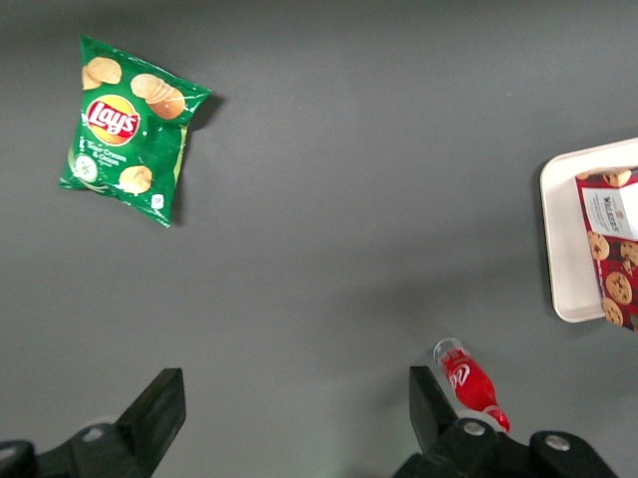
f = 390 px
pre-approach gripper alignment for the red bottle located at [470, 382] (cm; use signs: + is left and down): (-21, 19)
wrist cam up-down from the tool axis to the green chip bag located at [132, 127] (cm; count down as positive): -14
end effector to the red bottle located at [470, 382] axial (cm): 33
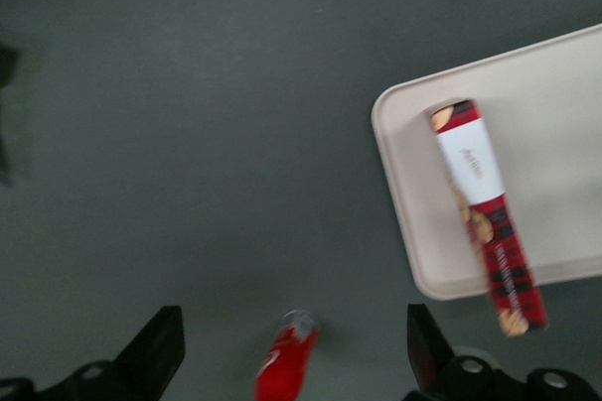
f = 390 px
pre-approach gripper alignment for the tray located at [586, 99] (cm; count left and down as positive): (-28, -10)
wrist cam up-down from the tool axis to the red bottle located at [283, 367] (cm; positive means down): 20
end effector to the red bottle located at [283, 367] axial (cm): 24
